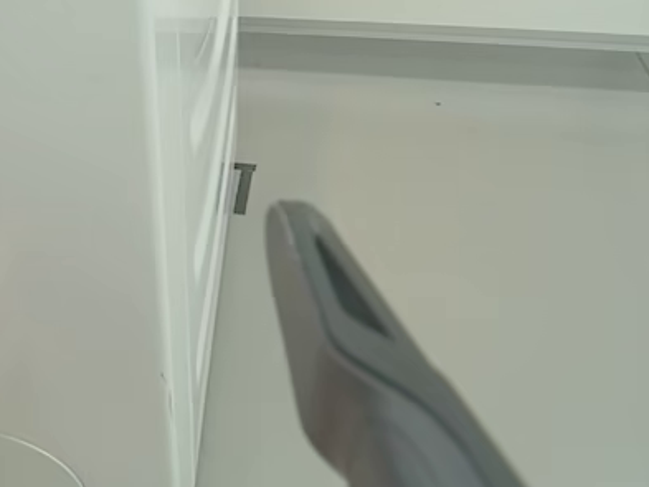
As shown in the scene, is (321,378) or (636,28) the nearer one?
(321,378)

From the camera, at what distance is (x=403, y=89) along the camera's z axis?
100.5 cm

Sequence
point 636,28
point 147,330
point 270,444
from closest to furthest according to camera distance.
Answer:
point 147,330 → point 270,444 → point 636,28

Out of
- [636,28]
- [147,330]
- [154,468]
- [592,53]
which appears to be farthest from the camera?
[592,53]

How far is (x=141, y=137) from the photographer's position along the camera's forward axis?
29.5 centimetres

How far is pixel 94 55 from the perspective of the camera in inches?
10.69

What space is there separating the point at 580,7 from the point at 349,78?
24.8 centimetres

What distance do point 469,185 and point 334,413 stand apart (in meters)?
0.789

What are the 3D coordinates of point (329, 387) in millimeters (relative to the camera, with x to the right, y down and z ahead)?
(0, 16, 97)

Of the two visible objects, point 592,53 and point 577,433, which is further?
point 592,53

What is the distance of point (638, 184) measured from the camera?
901 mm

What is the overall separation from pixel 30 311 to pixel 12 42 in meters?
0.138

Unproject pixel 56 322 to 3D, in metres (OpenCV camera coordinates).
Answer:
(-0.121, 0.037, 0.359)

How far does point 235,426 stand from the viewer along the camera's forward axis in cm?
61.2

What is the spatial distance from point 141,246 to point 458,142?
0.645 meters

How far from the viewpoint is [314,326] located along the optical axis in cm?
10.1

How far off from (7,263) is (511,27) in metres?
0.729

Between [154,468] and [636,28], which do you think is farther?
[636,28]

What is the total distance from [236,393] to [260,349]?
4.9 centimetres

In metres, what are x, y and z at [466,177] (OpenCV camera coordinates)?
(0.133, -0.068, 0.884)

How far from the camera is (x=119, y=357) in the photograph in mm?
377

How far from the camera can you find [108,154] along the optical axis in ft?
0.980

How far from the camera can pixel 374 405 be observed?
9.1 cm
